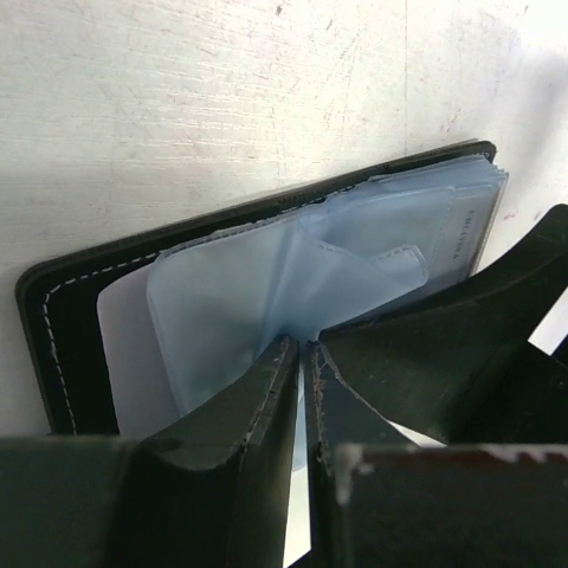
<question>What's the camera's distance to the small black stitched-leather card holder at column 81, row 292?</question>
<answer>9.7 centimetres</answer>
<question>How far is the small black stitched-leather card holder laterally from where the fingertips are?</question>
<answer>3.9 centimetres left</answer>
